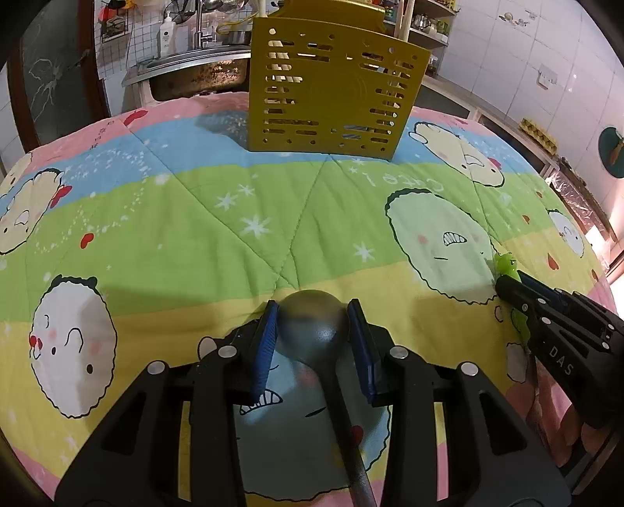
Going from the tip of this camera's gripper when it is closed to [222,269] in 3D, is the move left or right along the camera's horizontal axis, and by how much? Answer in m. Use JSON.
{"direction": "left", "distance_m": 0.050}

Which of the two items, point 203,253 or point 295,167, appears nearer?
point 203,253

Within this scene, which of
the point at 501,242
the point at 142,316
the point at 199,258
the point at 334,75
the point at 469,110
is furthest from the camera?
the point at 469,110

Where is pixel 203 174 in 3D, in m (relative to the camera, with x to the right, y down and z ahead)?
(-0.088, -0.060, 0.175)

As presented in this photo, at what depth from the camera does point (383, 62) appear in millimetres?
151

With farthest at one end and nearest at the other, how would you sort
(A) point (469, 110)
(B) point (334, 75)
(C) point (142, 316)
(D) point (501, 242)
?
(A) point (469, 110) > (D) point (501, 242) > (B) point (334, 75) > (C) point (142, 316)

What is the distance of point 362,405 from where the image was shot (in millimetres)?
95

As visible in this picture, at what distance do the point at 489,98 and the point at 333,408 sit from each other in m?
2.08

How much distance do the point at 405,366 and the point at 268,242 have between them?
10.5 centimetres

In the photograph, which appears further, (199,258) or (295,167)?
(295,167)

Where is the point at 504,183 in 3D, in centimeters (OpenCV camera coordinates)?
(27.2, -9.2, 25.0)

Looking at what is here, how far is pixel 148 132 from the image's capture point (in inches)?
8.15

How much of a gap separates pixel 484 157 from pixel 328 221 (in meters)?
0.32

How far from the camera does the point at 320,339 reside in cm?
10.6

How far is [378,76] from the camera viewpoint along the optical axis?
0.16 metres

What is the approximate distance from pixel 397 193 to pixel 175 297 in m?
0.18

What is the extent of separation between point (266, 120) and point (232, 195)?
0.08 metres

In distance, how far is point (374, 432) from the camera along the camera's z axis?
0.284 ft

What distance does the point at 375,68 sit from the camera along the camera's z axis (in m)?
0.15

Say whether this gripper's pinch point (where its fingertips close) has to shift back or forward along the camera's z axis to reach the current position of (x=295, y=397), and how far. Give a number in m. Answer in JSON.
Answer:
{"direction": "back", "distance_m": 0.035}

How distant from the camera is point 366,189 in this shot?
189 mm

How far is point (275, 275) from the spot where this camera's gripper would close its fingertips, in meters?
0.03

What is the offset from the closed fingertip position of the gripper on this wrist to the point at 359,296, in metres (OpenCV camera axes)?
(0.027, -0.008, 0.001)

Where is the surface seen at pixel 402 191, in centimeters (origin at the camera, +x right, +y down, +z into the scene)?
(7.9, -5.0, 19.7)

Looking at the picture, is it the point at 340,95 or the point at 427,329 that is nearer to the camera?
the point at 427,329

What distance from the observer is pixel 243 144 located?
21.0 cm

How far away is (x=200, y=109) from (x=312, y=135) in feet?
0.53
